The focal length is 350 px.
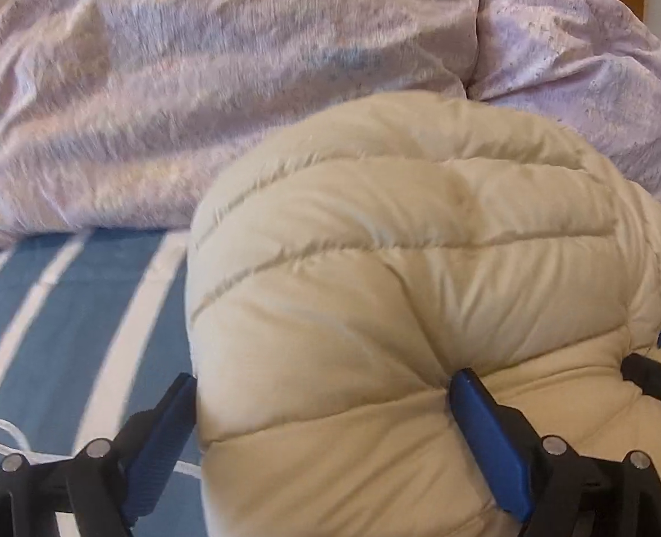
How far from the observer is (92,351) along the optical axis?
0.196 meters

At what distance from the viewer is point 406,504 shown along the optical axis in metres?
0.074

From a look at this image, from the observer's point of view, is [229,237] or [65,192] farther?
[65,192]

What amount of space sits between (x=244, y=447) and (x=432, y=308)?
73 millimetres

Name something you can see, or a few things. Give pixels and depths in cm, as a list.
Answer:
- bunched lilac duvet (214,83): 25.8 cm
- cream quilted puffer jacket (411,324): 10.3 cm
- blue striped bed cover (46,336): 20.2 cm

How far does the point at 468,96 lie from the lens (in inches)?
12.95

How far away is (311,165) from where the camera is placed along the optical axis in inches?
5.11

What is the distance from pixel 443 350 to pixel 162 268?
239 mm

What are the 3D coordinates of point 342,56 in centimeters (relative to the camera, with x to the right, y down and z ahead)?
(1.1, -18.1, 25.4)

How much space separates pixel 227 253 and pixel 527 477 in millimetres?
117

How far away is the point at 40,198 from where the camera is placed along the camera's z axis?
0.263 metres

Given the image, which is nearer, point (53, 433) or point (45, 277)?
point (53, 433)

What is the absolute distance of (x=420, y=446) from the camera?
0.292ft

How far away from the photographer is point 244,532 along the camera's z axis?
0.072 meters

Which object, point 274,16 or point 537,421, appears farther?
point 274,16

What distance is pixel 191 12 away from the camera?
0.224 metres

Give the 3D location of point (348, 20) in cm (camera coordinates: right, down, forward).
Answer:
(1.6, -21.4, 24.1)

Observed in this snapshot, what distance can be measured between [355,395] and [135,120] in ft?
0.999
